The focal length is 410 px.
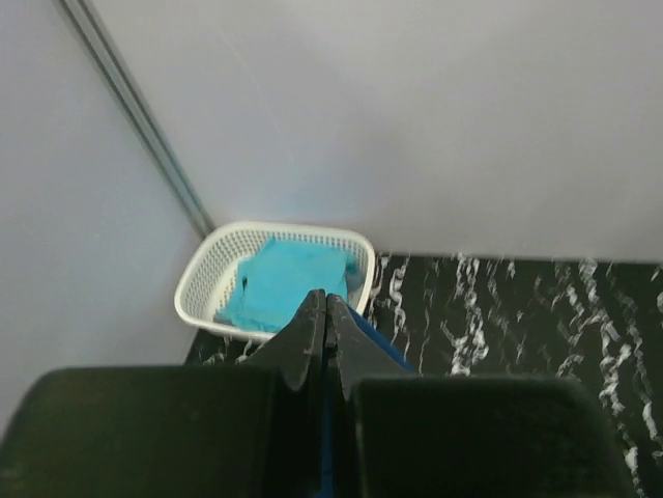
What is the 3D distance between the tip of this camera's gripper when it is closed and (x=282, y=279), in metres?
0.61

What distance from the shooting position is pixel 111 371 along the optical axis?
35 millimetres

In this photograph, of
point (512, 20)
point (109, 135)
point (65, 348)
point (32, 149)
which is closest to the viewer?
point (512, 20)

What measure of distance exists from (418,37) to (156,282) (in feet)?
1.89

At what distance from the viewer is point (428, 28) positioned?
0.48 meters

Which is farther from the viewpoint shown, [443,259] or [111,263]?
[443,259]

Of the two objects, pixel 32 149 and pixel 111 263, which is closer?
pixel 32 149

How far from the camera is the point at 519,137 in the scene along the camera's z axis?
57.2cm

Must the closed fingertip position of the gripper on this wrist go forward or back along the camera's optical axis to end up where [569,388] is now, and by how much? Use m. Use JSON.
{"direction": "back", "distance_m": 0.115}

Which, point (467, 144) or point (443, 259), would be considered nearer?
point (467, 144)

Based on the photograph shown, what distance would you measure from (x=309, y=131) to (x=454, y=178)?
24.4cm

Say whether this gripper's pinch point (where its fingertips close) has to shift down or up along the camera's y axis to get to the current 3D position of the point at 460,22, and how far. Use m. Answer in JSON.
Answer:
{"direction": "up", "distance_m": 0.288}

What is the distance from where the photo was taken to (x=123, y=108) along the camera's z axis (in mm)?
627

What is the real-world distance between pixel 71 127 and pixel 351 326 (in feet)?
1.96

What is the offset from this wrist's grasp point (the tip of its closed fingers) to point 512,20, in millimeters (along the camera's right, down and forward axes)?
(207, -285, 307)

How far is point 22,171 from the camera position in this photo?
0.48 meters

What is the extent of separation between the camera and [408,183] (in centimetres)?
67.7

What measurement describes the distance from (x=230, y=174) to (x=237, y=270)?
194 millimetres

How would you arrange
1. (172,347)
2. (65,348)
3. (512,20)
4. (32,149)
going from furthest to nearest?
(172,347) > (65,348) > (32,149) > (512,20)

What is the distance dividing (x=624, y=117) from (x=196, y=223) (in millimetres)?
736

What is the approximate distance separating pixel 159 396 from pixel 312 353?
0.188 feet

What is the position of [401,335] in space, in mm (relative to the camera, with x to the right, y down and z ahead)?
(120, 146, 712)

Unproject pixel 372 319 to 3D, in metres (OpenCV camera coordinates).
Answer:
(0.072, 0.121, 0.743)

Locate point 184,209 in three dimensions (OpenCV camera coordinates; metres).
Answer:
(-0.291, -0.086, 0.791)

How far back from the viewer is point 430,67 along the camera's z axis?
51.6 centimetres

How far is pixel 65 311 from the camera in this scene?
0.55 meters

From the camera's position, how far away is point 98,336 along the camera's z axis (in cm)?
60.7
